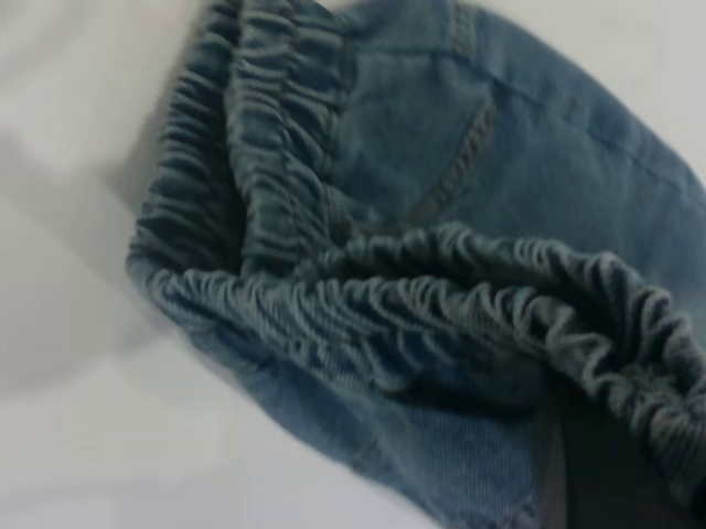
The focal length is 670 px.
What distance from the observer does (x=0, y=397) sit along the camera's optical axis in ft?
0.693

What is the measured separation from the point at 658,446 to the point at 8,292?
0.608ft

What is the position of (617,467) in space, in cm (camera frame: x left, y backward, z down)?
(-3.6, -9.5, 2.7)

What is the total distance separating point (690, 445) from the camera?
3.98 inches

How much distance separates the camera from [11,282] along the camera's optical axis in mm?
208

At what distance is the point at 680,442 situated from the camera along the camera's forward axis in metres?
0.103

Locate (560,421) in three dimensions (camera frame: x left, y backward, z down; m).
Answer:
(-0.032, -0.109, 0.024)

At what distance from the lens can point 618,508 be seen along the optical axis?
8.4 centimetres

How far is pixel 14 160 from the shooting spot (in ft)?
0.666

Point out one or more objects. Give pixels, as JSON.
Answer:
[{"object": "waistband", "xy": [442, 297]}]

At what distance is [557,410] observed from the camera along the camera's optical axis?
0.371 ft

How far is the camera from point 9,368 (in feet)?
0.696

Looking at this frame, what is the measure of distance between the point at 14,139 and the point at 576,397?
17.4cm
